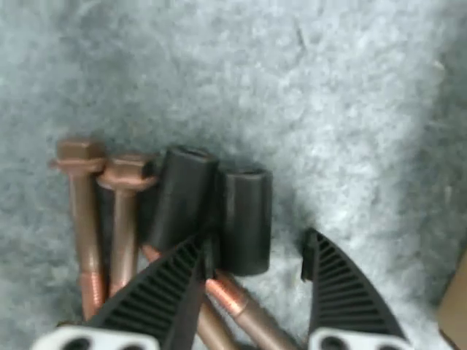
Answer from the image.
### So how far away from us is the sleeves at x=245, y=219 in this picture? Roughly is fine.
around 4 inches

